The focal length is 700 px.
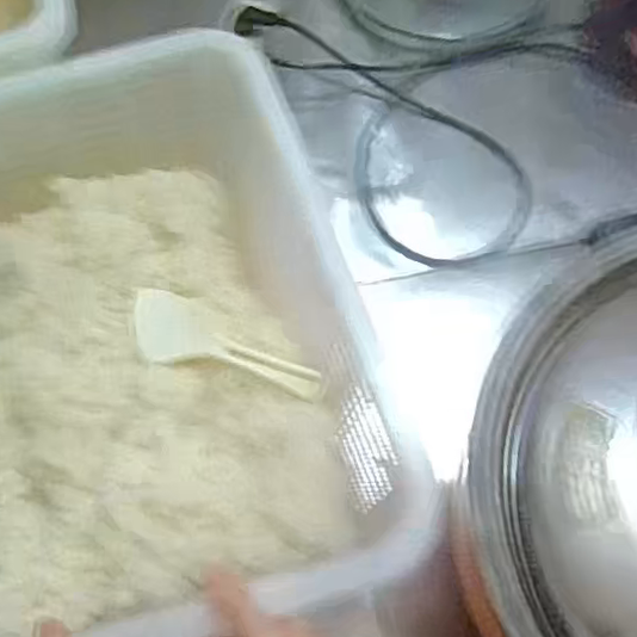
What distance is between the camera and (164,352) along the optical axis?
0.657 m

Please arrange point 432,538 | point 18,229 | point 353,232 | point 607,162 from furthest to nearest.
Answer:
point 607,162
point 353,232
point 18,229
point 432,538

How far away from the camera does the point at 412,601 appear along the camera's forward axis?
664 mm

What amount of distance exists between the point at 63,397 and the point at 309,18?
24.68 inches

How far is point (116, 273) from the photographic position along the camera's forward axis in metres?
0.709

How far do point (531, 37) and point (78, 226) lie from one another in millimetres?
612

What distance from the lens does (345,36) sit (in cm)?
95.9

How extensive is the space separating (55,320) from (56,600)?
0.273m

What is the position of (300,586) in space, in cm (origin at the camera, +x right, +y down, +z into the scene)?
(-1.5, 21.0, 53.7)

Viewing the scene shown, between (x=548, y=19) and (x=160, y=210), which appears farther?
(x=548, y=19)

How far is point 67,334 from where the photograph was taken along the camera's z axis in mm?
670

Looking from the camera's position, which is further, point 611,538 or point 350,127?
point 350,127

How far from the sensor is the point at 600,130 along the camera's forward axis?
91.1cm

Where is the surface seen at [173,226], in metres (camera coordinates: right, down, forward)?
(-0.157, -0.097, 0.750)

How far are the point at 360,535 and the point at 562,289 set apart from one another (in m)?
0.240

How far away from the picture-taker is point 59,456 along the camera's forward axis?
59.3 cm

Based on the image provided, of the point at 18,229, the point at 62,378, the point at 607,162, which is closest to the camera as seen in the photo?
the point at 62,378

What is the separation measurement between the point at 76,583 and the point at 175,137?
46.3cm

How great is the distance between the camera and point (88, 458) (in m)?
0.591

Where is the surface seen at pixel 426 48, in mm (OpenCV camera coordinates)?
(134, -344, 959)

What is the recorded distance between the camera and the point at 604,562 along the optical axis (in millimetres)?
415

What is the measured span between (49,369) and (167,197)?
0.229 metres

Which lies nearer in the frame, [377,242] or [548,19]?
[377,242]
